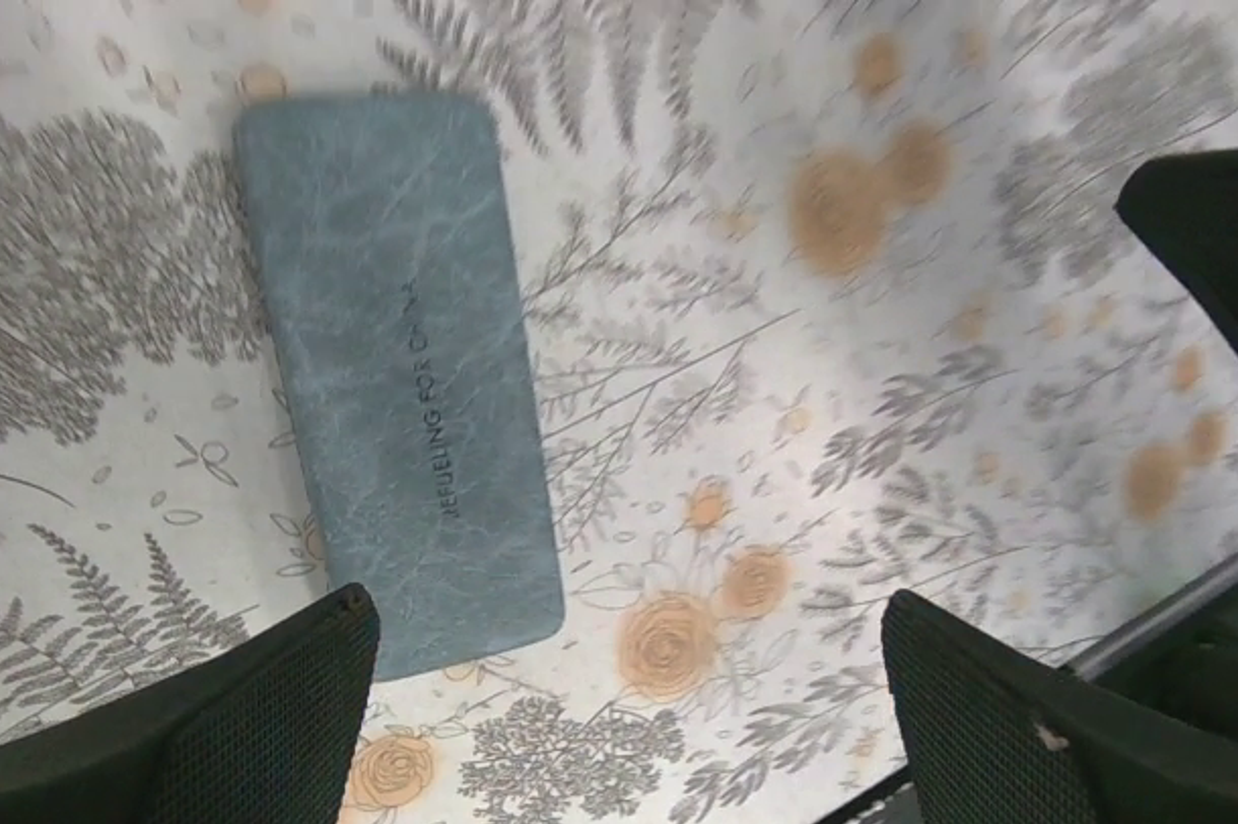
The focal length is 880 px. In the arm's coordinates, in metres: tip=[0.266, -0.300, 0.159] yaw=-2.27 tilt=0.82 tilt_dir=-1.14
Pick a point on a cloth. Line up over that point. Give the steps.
Cloth: pixel (889, 380)
Going straight down, the gripper lands at: (473, 507)
Offset right in the image: about 0.175 m
Offset up in the image: about 0.034 m
Image right, in the arm's axes = (cos(yaw), sin(yaw)) = (cos(-2.27), sin(-2.27)) = (-0.644, -0.765)
Image up, in the arm's axes = (-sin(yaw), cos(yaw)) = (0.765, -0.644)
Move = offset right * image right + offset up * image up = 0.175 * (-0.644, -0.765) + 0.034 * (0.765, -0.644) = (-0.087, -0.156) m
Target = tip + move = (0.266, -0.300) + (-0.087, -0.156) = (0.179, -0.456) m
Length of the move = sqrt((-0.087)^2 + (-0.156)^2) = 0.179 m
Lined up to begin with (within 0.02 m)? 0.179 >= 0.02, so no
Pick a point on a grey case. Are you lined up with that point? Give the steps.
Grey case: pixel (370, 171)
Going straight down, the gripper lands at: (473, 507)
Offset right in the image: about -0.026 m
Offset up in the image: about 0.090 m
Image right, in the arm's axes = (cos(yaw), sin(yaw)) = (cos(-2.27), sin(-2.27)) = (-0.644, -0.765)
Image up, in the arm's axes = (-sin(yaw), cos(yaw)) = (0.765, -0.644)
Move = offset right * image right + offset up * image up = -0.026 * (-0.644, -0.765) + 0.090 * (0.765, -0.644) = (0.086, -0.038) m
Target = tip + move = (0.266, -0.300) + (0.086, -0.038) = (0.352, -0.338) m
Length of the move = sqrt(0.086^2 + (-0.038)^2) = 0.094 m
Lined up (within 0.02 m)? 0.094 >= 0.02, so no
